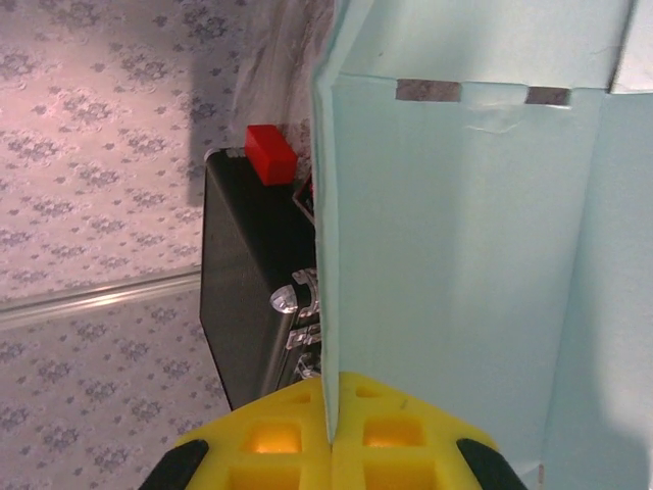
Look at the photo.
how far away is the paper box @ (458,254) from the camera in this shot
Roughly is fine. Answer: I'd say 13 centimetres.
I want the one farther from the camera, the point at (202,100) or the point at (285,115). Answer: The point at (202,100), by depth.
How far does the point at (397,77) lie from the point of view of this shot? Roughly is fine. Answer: That's 12 centimetres.
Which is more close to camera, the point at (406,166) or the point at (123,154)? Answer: Looks like the point at (406,166).
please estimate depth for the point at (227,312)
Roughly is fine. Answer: It's 44 centimetres away.
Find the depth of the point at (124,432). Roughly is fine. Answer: It's roughly 68 centimetres from the lens.
